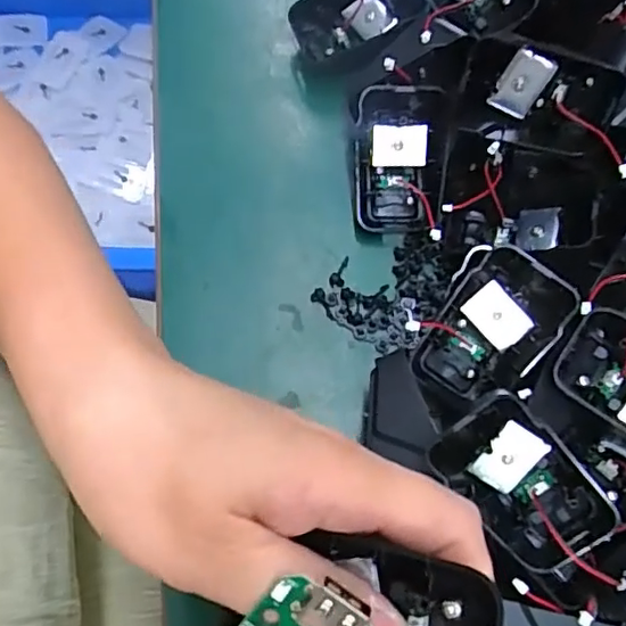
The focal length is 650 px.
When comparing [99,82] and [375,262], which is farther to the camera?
[99,82]

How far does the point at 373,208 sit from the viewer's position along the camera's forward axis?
0.344 metres

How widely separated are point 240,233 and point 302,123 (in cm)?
7.2

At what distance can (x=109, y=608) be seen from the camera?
288mm

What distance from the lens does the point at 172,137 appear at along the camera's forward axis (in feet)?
1.185

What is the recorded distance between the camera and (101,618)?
0.283 metres

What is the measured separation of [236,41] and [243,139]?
69mm

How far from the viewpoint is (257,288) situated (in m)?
0.333

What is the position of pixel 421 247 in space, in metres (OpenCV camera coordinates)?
(0.057, -0.034, 0.337)

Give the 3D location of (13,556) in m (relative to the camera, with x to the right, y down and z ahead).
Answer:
(-0.086, 0.070, 0.186)

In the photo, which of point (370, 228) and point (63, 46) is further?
point (63, 46)

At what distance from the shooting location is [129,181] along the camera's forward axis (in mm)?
660

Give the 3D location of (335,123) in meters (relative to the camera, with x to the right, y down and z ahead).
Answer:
(0.012, -0.104, 0.355)

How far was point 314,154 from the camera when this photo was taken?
13.93 inches

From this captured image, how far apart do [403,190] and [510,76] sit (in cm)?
7.5

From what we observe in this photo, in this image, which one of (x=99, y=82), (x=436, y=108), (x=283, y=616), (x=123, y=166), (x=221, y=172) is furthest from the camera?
(x=99, y=82)

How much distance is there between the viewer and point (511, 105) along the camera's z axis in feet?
0.995

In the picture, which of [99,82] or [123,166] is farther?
[99,82]

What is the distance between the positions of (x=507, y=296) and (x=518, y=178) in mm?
81

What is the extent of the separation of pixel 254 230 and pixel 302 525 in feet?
0.702

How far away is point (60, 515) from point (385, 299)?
0.182 meters

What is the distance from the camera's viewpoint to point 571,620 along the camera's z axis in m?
0.245

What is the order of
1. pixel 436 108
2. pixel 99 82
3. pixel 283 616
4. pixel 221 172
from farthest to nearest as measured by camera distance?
pixel 99 82 → pixel 221 172 → pixel 436 108 → pixel 283 616
